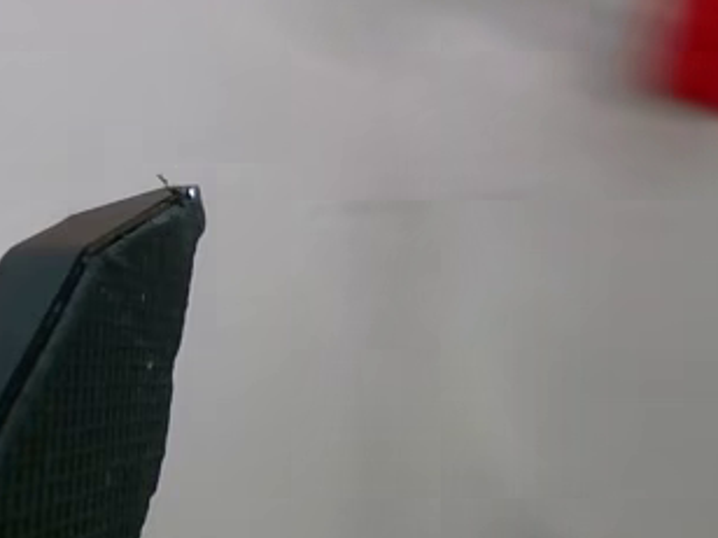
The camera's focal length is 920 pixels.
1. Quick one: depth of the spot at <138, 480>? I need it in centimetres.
8.5
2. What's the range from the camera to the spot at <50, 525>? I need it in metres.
0.069
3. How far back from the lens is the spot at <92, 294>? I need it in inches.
2.9
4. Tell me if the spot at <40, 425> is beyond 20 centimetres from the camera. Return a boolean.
false
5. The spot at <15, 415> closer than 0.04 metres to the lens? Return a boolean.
false
